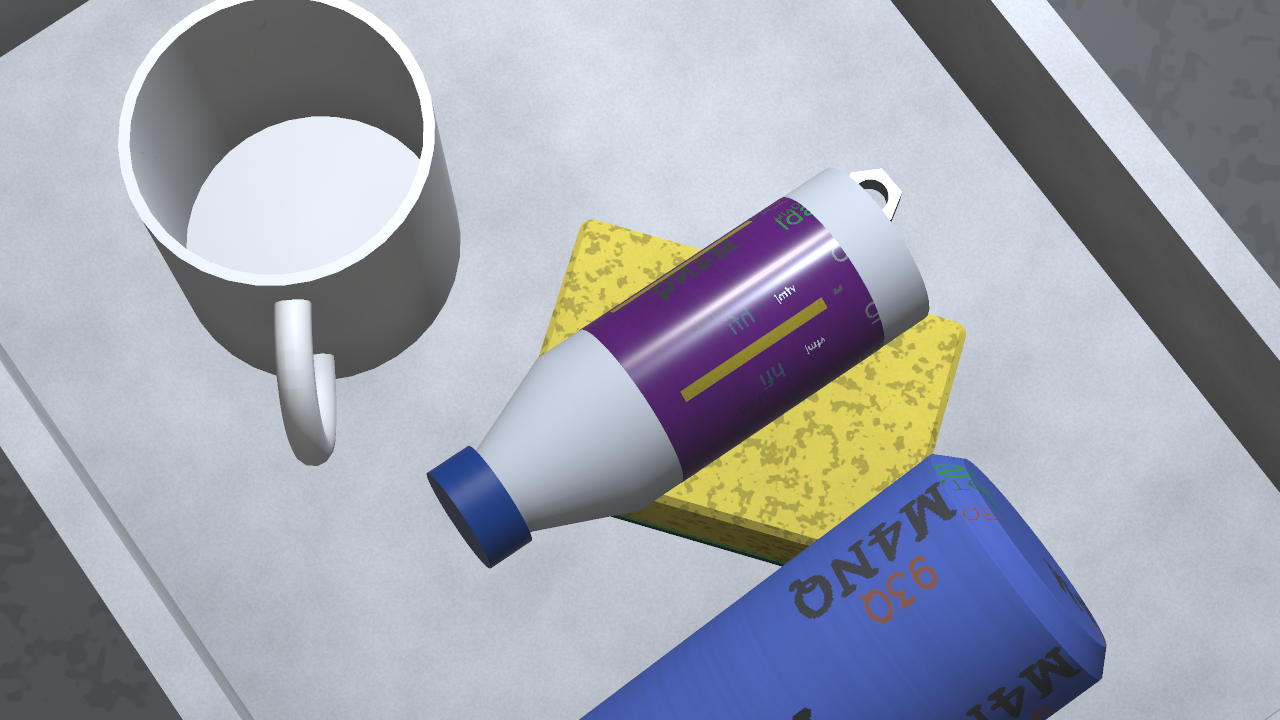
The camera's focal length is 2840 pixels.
From where the picture was taken, the bottle at [688, 368] is about 729 mm away.
The distance between the lens and the mug at [293, 189] is 835 mm.
Of the spot at pixel [845, 260] and the spot at pixel [749, 45], the camera is farther from the spot at pixel [749, 45].
